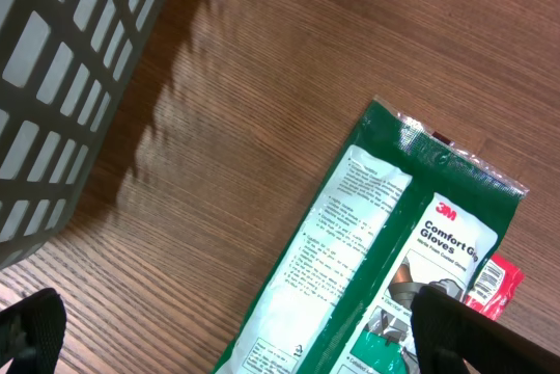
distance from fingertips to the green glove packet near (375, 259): 17.9cm
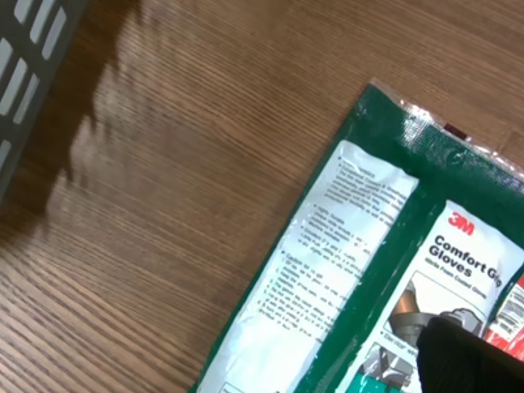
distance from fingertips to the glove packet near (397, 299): 18.6cm
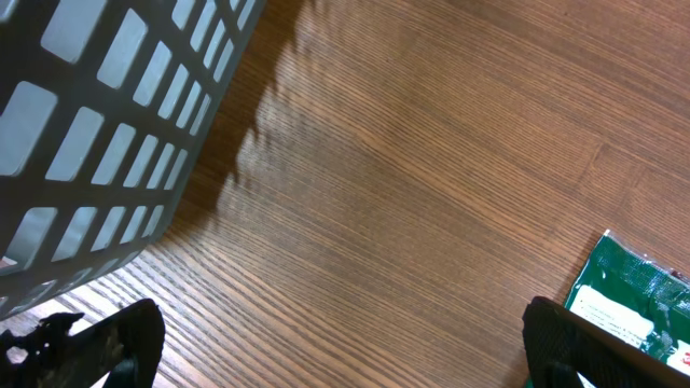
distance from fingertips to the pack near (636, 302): 27.4cm
